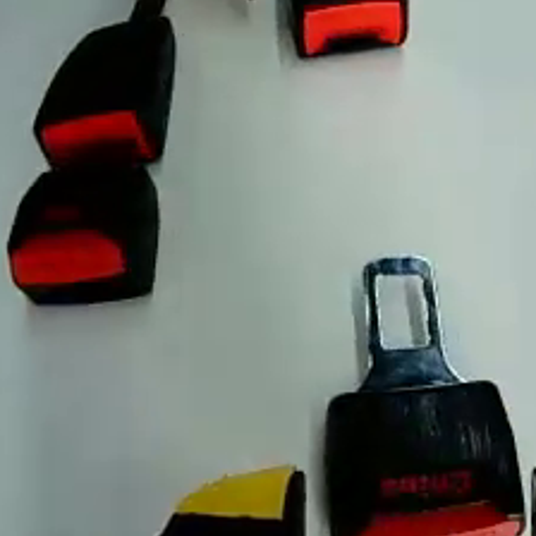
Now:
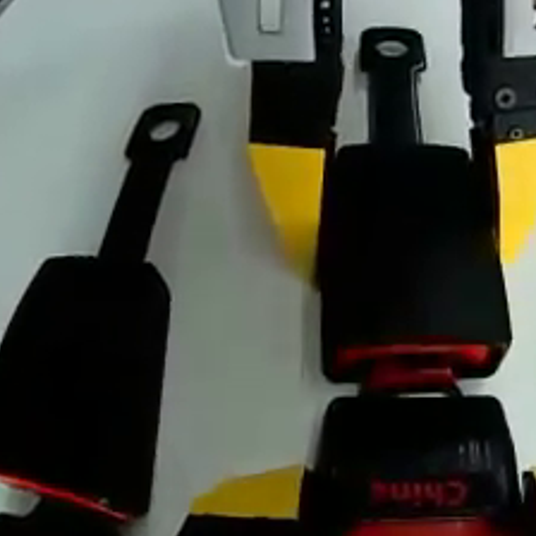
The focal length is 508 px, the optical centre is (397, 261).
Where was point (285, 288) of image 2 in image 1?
[255, 32]
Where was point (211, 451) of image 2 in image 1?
[212, 117]
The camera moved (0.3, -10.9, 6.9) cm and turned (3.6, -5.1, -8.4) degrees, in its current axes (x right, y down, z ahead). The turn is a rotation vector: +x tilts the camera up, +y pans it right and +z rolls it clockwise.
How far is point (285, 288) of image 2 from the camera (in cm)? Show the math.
In image 1: (255, 32)
Lens distortion: too large to triangulate
Estimated depth ≈ 15.7 cm
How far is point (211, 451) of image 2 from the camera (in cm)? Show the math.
In image 1: (212, 117)
Lens distortion: too large to triangulate
Estimated depth ≈ 13.1 cm
